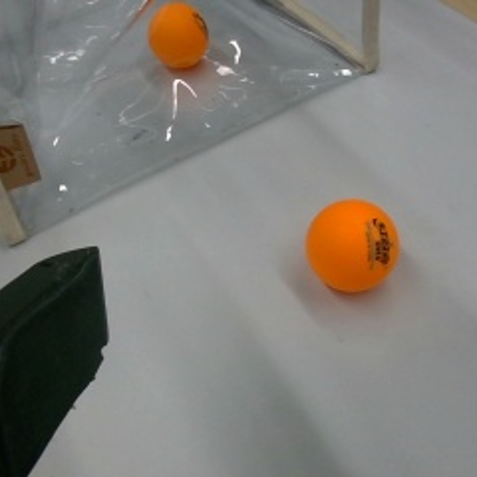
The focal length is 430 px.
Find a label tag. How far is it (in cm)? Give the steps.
Location: (6, 138)
Edges: (1, 125), (23, 185)
Apparent size = sqrt((23 - 1)^2 + (185 - 125)^2) = 64 px
True size ≈ 3.0 cm
Depth = focal length * true size / apparent size = 430 * 3.0 / 64 = 20.2 cm
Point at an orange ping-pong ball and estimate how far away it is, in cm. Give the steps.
Location: (350, 235)
Edges: (352, 199), (352, 291)
Apparent size = 291 - 199 = 92 px
True size ≈ 3.8 cm
Depth = focal length * true size / apparent size = 430 * 3.8 / 92 = 17.8 cm
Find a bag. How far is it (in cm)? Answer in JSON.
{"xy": [70, 114], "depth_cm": 27.7}
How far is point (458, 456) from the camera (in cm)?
15.8
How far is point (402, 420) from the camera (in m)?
0.165
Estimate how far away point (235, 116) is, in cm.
27.1
